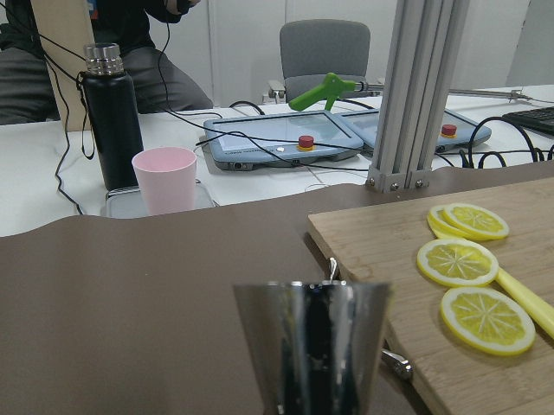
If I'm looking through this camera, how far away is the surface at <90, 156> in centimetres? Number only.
79.1
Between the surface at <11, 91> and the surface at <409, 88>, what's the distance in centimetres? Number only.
102.5
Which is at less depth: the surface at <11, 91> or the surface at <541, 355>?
surface at <541, 355>
